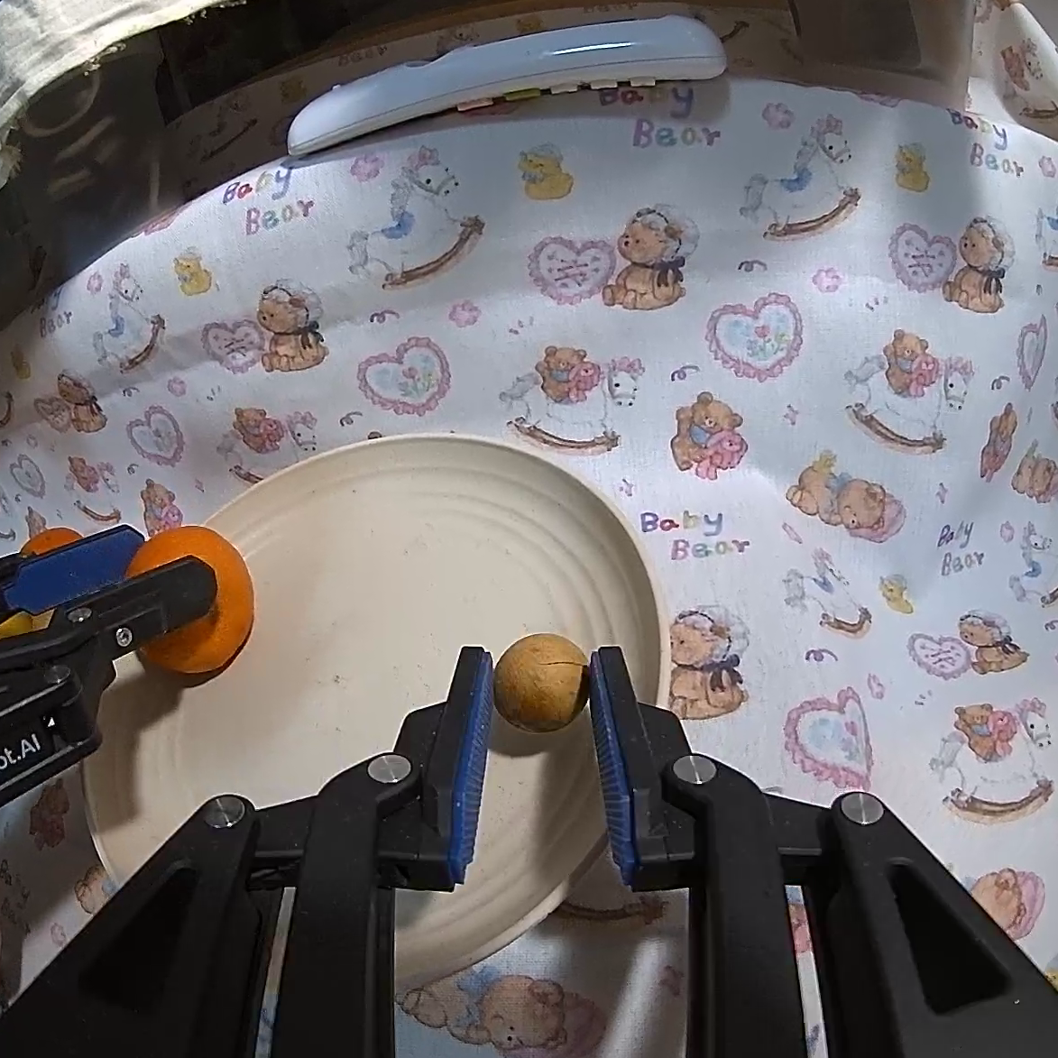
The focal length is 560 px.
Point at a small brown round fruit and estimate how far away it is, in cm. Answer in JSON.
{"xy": [542, 670], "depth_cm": 11.9}
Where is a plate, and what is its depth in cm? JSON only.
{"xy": [397, 552], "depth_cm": 19.2}
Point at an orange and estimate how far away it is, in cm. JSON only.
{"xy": [202, 646], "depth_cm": 15.4}
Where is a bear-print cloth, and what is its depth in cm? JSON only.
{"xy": [843, 341], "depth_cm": 16.9}
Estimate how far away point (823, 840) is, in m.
0.063
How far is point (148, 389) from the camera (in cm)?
19.3
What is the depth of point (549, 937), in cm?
10.2
